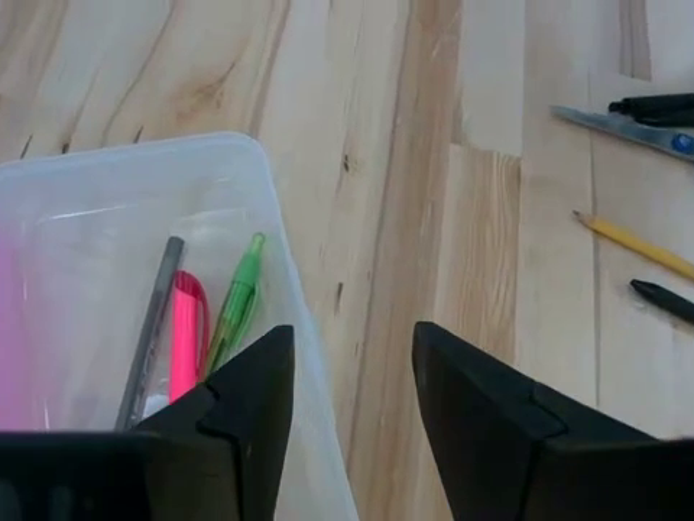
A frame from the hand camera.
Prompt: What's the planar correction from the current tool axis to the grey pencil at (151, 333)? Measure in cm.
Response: 8.8 to the left / 5.1 down

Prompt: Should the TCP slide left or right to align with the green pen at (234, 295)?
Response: left

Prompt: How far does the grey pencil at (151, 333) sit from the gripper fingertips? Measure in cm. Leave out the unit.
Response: 14.3

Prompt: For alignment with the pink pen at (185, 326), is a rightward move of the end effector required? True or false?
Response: false

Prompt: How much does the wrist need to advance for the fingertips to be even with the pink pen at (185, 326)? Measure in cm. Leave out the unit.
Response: 9.5

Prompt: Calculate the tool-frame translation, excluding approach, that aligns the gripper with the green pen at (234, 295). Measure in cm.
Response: 4.8 to the left / 3.5 down

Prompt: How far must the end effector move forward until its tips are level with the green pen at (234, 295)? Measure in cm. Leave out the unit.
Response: 10.9

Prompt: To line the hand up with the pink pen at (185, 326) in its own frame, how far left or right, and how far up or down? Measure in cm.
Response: 6.9 to the left / 4.4 down

